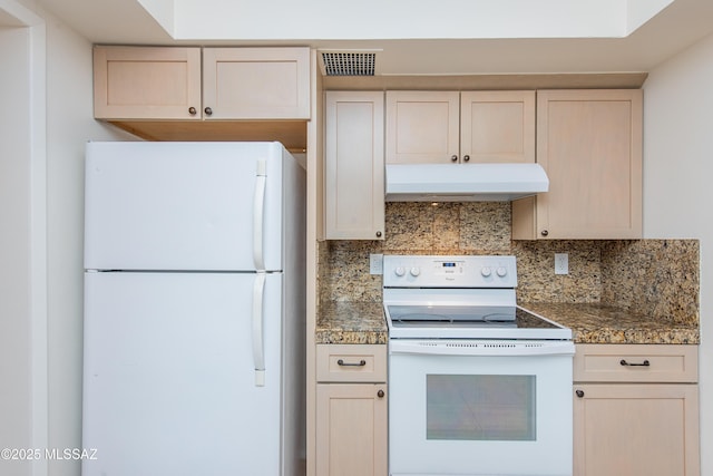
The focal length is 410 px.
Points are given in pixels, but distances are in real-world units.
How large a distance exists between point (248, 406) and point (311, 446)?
1.31 feet

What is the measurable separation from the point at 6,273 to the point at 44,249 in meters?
0.13

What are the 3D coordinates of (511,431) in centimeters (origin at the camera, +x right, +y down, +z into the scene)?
(64, 80, 171)

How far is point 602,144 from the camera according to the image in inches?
80.0

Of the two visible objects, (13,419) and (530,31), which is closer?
(13,419)

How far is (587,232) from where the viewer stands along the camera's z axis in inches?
80.7

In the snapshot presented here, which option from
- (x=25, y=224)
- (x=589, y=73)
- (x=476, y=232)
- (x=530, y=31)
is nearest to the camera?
(x=25, y=224)

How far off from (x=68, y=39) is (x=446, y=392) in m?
2.01

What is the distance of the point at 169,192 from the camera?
1.49 metres

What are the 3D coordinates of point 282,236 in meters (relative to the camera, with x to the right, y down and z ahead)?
(-0.28, 0.00, 1.56)

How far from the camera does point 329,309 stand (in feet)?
7.07

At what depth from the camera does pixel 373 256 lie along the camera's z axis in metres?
2.36

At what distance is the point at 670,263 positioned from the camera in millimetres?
1835

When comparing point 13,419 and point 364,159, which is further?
point 364,159

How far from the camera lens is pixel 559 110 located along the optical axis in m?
2.04

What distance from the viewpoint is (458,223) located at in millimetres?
2359

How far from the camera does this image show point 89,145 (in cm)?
150

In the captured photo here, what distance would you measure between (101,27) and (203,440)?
159 centimetres

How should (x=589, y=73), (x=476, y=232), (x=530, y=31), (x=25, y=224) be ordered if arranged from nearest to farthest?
(x=25, y=224)
(x=530, y=31)
(x=589, y=73)
(x=476, y=232)

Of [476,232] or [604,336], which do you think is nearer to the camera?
[604,336]

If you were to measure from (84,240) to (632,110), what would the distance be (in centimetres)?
251

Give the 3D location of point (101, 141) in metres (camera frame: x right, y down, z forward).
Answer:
(-1.08, -0.41, 1.76)

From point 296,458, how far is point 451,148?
64.5 inches
